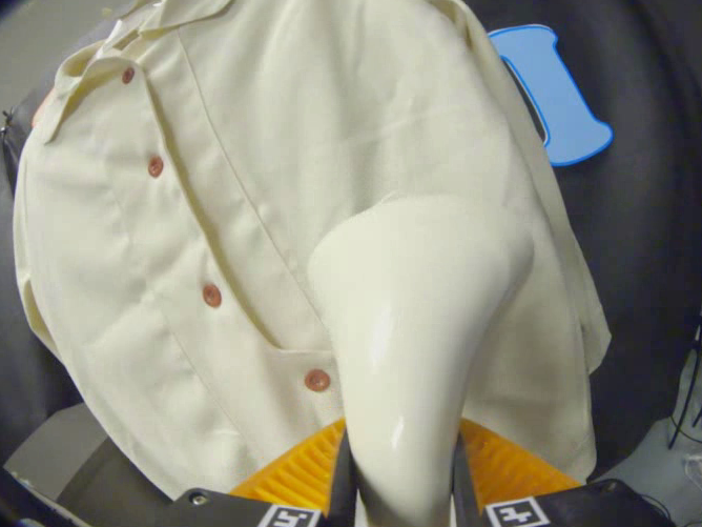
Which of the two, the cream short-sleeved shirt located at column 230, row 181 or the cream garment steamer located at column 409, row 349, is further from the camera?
the cream short-sleeved shirt

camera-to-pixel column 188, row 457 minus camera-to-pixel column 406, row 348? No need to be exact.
8 cm

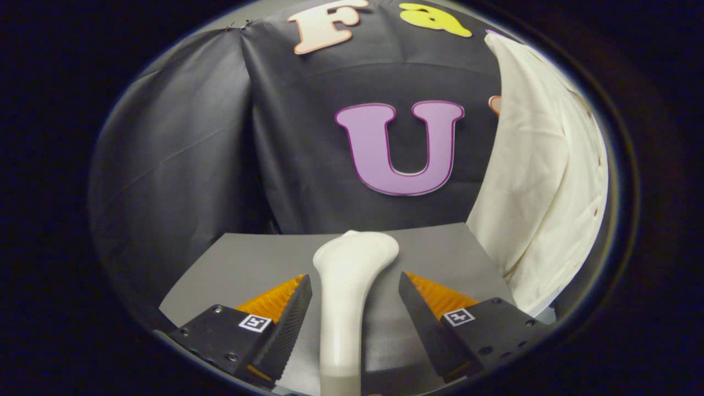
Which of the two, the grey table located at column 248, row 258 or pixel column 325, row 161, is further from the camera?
pixel column 325, row 161

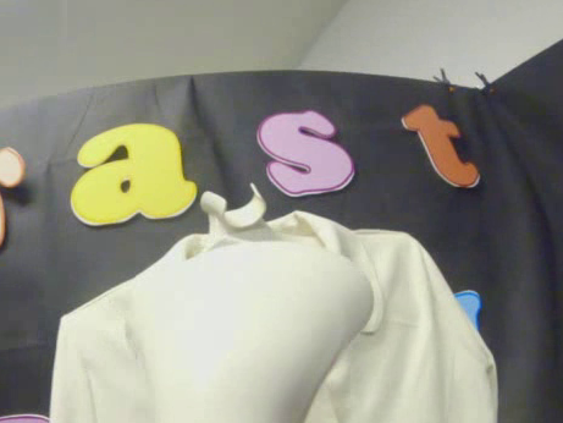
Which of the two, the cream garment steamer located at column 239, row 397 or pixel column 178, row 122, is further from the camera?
pixel column 178, row 122

